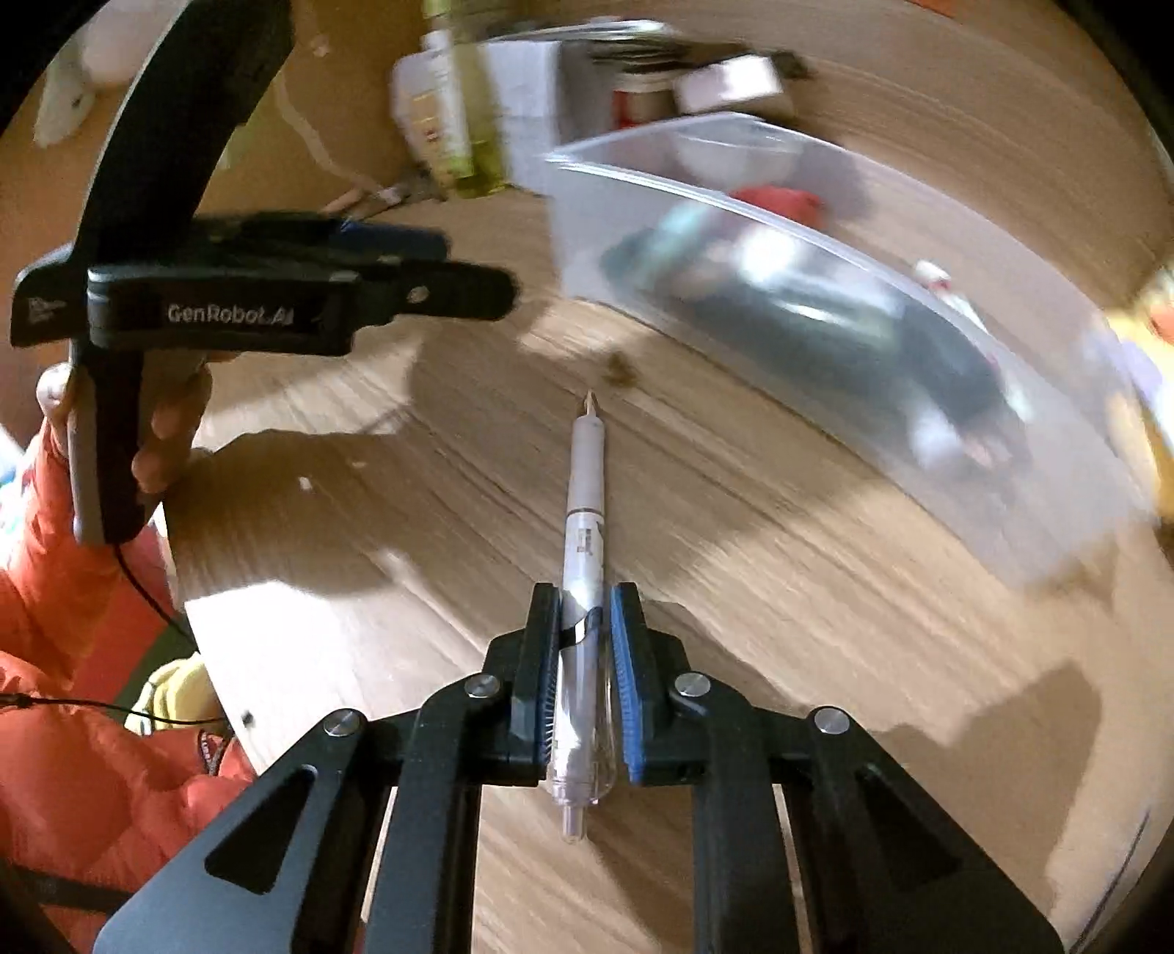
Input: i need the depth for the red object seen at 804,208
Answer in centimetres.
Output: roughly 19.6 centimetres
